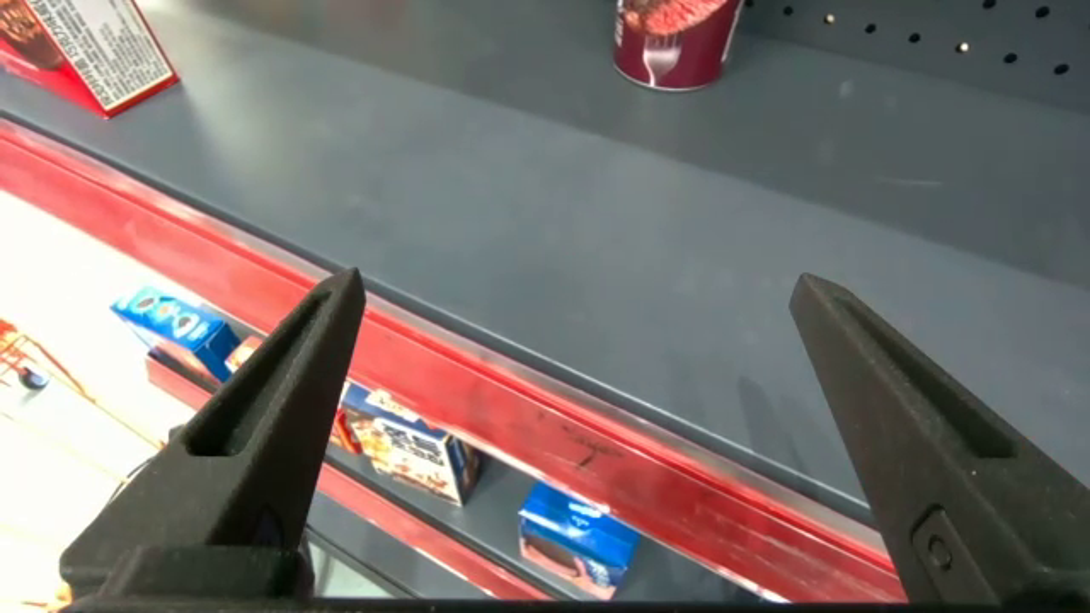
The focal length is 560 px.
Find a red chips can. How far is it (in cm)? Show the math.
Pixel: (675, 33)
Endpoints: (615, 45), (729, 45)
Span in pixels = 729 - 615 = 114 px
Real span ≈ 7.0 cm
Distance from the camera = focal length · real span / span in pixels = 560 · 7.0 / 114 = 34.4 cm
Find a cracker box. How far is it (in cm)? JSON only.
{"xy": [77, 43], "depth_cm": 28.9}
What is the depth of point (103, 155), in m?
0.30
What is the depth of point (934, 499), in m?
0.08
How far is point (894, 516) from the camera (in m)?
0.09
